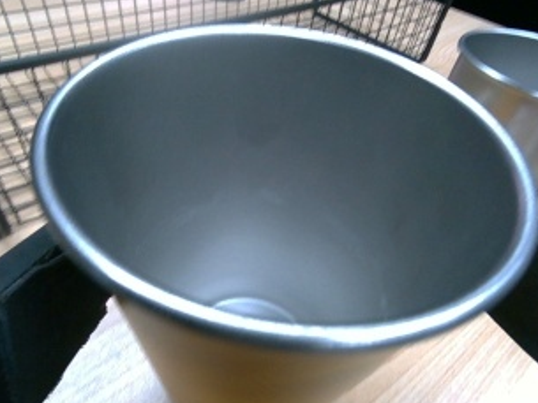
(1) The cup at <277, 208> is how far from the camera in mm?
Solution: 115 millimetres
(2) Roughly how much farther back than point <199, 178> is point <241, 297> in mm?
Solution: 28 millimetres
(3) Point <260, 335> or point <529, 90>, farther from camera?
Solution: point <529, 90>
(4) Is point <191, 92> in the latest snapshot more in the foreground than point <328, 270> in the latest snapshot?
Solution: yep
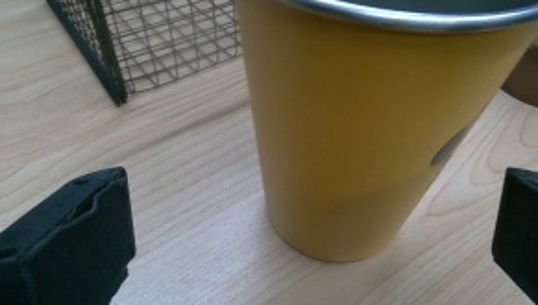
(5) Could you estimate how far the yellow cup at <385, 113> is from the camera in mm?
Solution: 90 millimetres
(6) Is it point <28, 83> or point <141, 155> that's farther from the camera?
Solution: point <28, 83>
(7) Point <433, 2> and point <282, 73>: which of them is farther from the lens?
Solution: point <433, 2>
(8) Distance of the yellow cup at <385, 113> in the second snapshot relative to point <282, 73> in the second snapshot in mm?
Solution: 25 millimetres
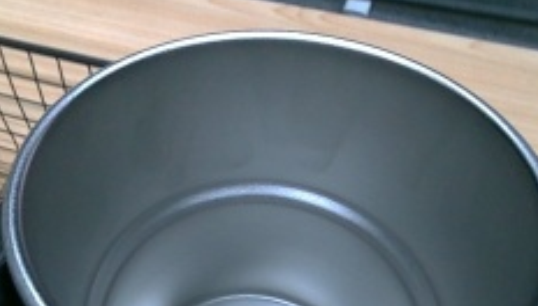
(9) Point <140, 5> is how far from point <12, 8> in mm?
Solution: 85 millimetres
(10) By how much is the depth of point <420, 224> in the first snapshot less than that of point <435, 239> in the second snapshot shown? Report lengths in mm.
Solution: 81 millimetres
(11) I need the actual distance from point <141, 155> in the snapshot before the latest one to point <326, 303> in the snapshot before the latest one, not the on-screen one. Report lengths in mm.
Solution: 111 millimetres
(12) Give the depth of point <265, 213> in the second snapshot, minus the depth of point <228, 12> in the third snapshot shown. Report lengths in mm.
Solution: -158 millimetres
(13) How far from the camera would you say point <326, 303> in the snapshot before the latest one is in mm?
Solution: 149 millimetres
